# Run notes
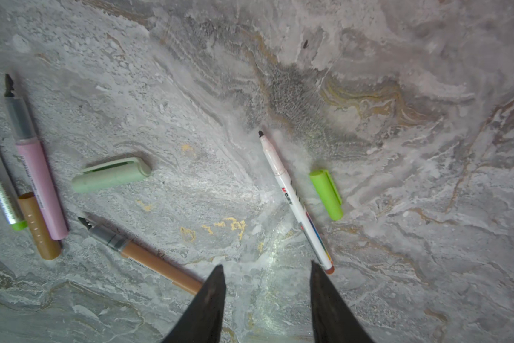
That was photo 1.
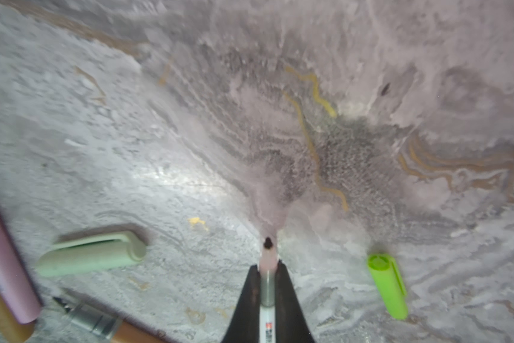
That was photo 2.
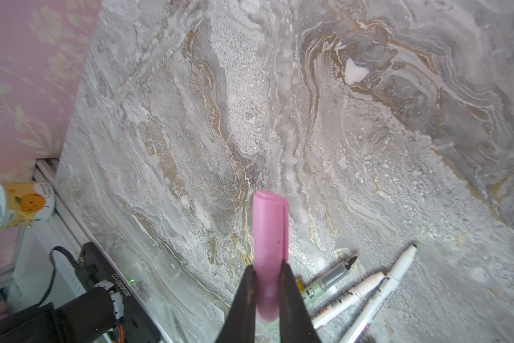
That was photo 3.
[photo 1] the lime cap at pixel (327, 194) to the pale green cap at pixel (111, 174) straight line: 6.3 inches.
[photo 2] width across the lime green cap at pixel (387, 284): 0.6 inches.
